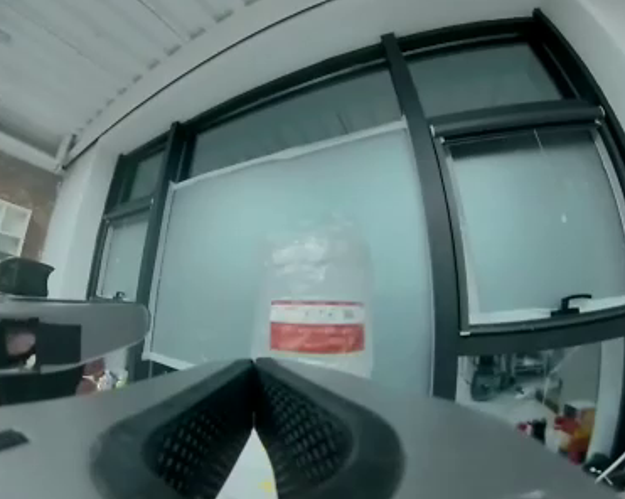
Of the two, the bottle at column 315, row 292 and the spot at pixel column 337, row 69, the farther is the spot at pixel column 337, row 69.
The 3D distance between the spot at pixel column 68, row 260 and the bottle at column 315, row 292 comes to 2.30 m.
When the spot at pixel column 384, row 46 and the spot at pixel column 433, row 302 are compared by camera distance, the farther is the spot at pixel column 384, row 46.
The direct distance between the spot at pixel column 384, row 46 and the spot at pixel column 110, row 56 works out to 1.89 m.
The spot at pixel column 68, row 260 lies at roughly 1.54 m from the camera.
Between the spot at pixel column 290, row 179 and the spot at pixel column 337, row 69, the distance is 0.75 m.
The distance between the lens and the spot at pixel column 290, row 179 is 1.26 m.
